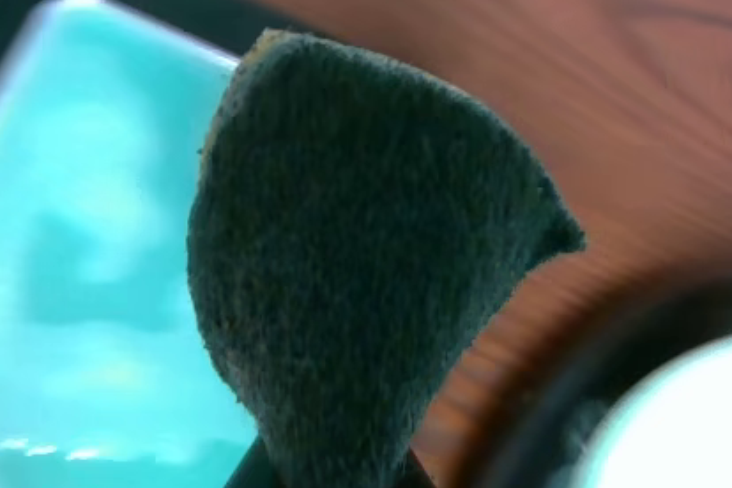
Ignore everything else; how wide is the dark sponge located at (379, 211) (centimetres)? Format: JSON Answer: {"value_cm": 4.1}
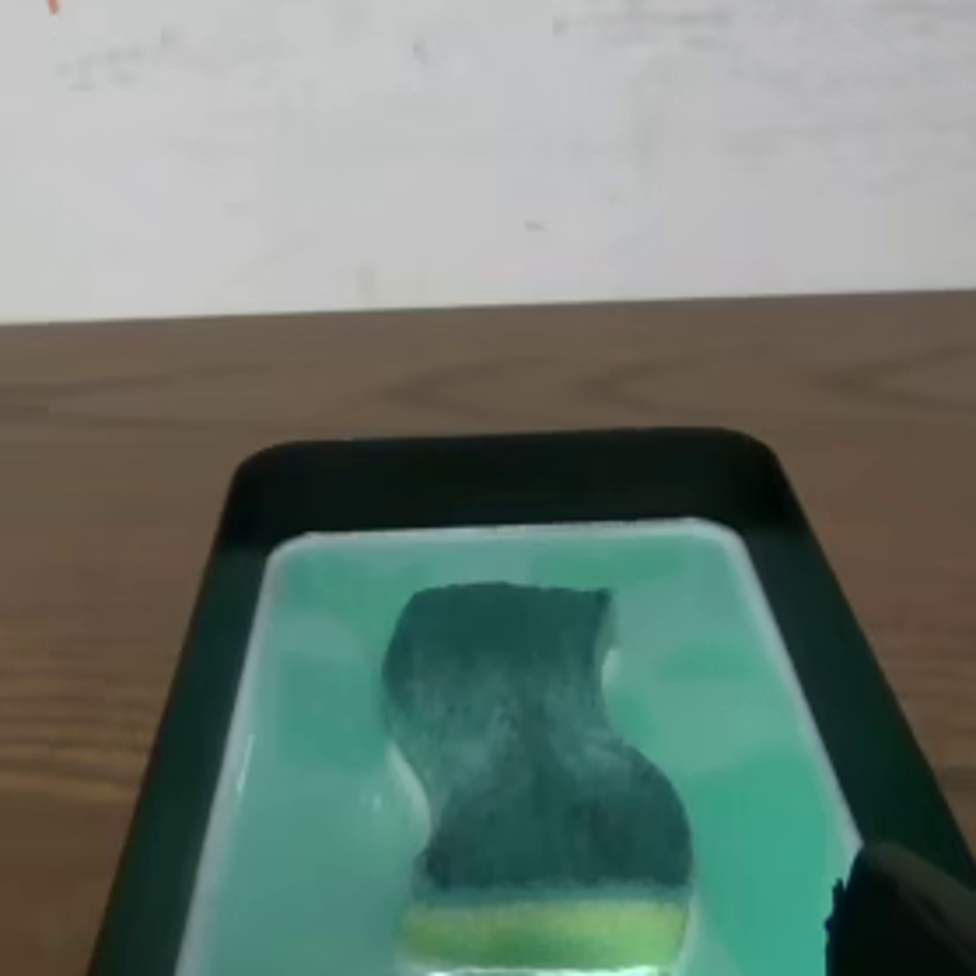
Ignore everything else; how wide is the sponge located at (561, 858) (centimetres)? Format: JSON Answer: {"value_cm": 6.9}
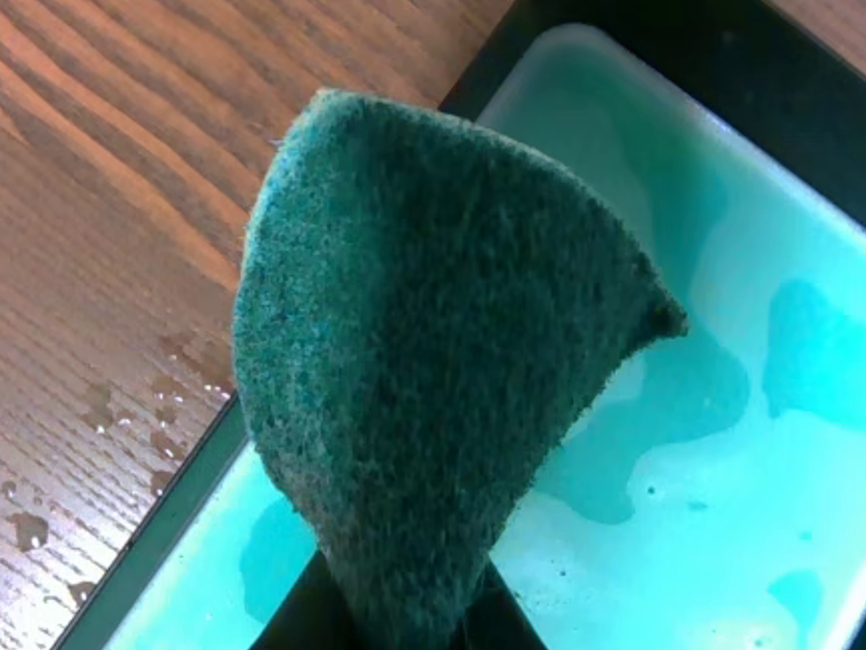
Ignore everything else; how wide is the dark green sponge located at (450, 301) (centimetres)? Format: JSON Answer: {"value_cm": 4.2}
